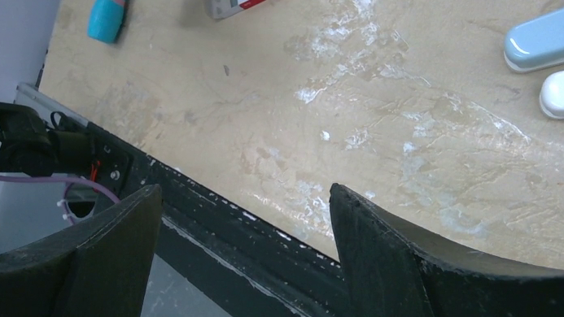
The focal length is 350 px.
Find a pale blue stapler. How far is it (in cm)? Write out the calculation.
Pixel: (545, 42)
Edges: (541, 16), (553, 65)
Apparent size = √((553 − 541)² + (65 − 16)²) = 50 px
Real size ≈ 3.5 cm
Distance from the camera = focal length × real size / apparent size = 350 × 3.5 / 50 = 24.5 cm
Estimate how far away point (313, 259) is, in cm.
34.4
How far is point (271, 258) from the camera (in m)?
0.368
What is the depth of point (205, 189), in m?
0.426
